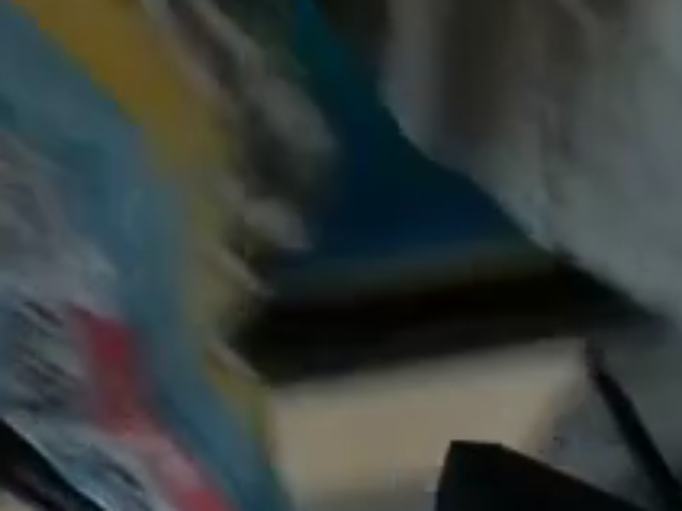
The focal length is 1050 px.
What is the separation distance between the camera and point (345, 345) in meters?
0.281

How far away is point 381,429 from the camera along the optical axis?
13.74 inches

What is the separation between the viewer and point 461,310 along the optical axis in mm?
288

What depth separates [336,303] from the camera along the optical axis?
0.273 m

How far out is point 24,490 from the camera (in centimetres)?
19.7

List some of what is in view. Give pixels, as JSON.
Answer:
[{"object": "blurred blue packet", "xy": [24, 271]}]

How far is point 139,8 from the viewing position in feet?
0.336

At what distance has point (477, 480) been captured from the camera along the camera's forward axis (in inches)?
3.96

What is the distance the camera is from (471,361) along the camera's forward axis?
301 millimetres
